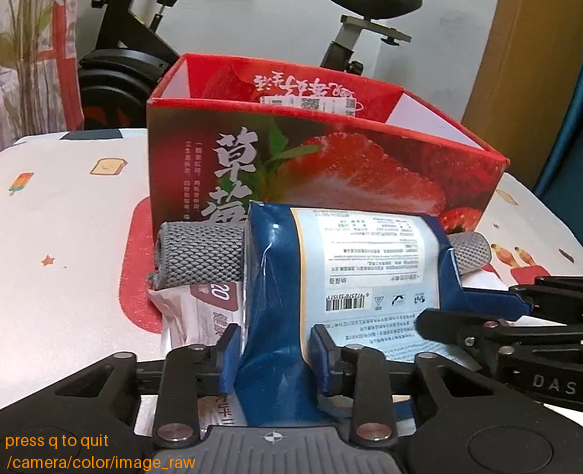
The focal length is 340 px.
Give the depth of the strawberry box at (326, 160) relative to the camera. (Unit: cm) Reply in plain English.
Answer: Estimated at 23.6 cm.
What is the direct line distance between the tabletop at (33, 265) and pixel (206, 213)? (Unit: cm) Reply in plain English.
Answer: Best guess: 15.8 cm.
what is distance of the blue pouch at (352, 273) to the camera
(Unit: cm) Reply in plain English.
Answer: 17.2 cm, roughly.
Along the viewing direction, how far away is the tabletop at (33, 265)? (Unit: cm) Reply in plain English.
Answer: The depth is 22.0 cm.
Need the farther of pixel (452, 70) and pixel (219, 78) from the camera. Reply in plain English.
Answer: It's pixel (452, 70).
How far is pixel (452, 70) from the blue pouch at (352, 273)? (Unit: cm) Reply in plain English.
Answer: Around 80.5 cm.
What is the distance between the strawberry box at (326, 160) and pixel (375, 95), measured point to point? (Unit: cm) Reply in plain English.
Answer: Around 26.3 cm.
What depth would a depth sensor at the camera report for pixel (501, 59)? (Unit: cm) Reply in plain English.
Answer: Around 55.1 cm.
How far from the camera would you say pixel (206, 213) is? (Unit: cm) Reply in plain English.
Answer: Approximately 24.7 cm.
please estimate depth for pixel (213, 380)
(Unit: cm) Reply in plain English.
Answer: 9.2 cm or so.
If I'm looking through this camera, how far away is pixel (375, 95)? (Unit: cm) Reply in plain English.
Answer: Its depth is about 43.4 cm.
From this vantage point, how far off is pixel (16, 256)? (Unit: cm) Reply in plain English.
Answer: I'd estimate 22.2 cm.
